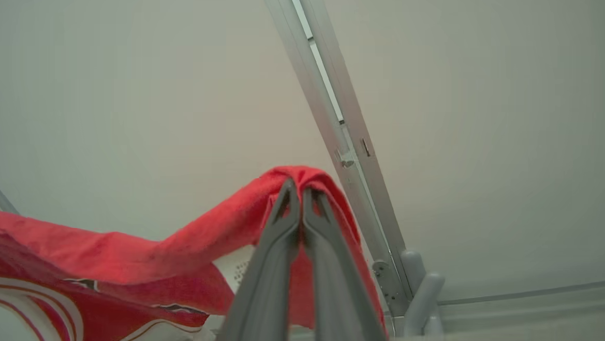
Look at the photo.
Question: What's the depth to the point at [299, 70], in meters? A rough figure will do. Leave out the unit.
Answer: 0.42

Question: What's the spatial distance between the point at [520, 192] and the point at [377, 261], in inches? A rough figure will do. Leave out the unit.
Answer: 11

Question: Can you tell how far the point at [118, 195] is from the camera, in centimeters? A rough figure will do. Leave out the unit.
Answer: 60

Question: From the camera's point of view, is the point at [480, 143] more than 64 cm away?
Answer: Nope.

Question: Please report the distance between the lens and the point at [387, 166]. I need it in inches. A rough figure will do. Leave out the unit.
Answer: 18

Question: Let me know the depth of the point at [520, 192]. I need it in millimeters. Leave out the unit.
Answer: 439

